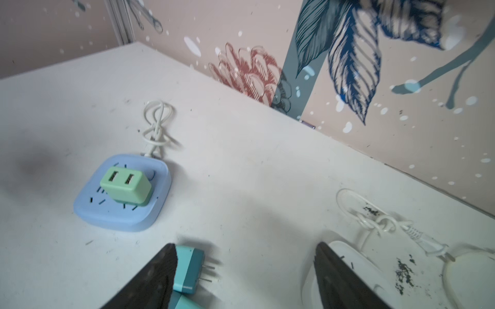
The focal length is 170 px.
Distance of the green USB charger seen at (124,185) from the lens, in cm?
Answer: 19.3
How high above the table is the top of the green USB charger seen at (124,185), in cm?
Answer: 7.8
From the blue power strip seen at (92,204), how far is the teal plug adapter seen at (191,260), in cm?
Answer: 14.2
